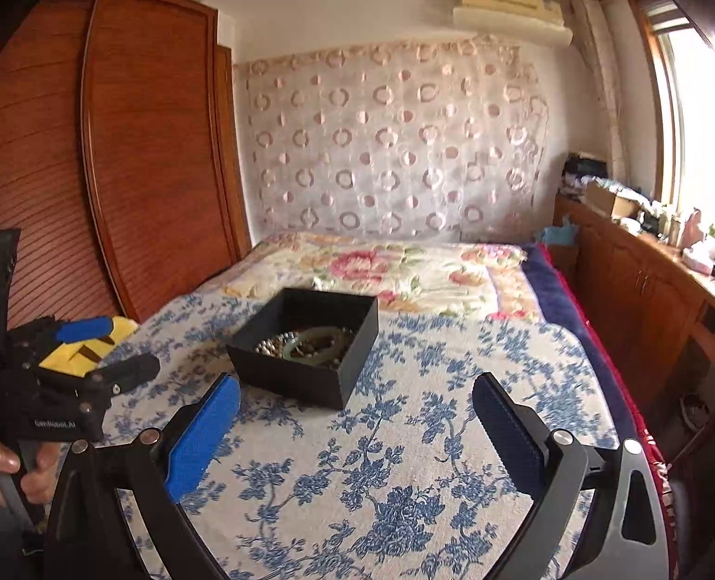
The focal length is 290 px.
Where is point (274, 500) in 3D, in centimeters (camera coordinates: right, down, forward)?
(-6.5, 16.5, 17.5)

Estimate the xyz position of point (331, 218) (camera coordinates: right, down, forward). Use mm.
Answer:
(-201, -562, 2206)

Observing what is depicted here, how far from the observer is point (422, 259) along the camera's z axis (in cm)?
126.1

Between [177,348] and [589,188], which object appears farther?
[589,188]

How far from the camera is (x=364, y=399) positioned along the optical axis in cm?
26.8

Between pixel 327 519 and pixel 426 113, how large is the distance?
212.8 centimetres

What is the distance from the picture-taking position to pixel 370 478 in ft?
0.631

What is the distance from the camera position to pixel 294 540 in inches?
5.69

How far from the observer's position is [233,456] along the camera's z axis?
0.210m

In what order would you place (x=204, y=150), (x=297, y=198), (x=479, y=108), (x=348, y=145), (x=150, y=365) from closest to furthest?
(x=150, y=365) → (x=204, y=150) → (x=479, y=108) → (x=348, y=145) → (x=297, y=198)

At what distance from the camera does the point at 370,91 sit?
1686 mm

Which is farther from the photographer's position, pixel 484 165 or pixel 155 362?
pixel 484 165

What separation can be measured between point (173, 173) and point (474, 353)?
3.992ft

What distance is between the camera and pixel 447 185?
1.907 m

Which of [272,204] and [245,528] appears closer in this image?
[245,528]

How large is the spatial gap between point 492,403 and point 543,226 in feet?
7.418

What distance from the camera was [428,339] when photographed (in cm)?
34.2

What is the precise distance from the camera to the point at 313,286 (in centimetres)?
98.2

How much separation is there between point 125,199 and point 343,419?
101.6cm

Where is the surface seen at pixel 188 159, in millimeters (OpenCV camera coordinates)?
(-729, -569, 997)

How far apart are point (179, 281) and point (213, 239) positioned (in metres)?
0.294

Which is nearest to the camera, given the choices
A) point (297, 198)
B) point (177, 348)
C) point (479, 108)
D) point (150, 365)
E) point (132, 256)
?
point (150, 365)

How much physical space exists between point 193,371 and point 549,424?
402 mm
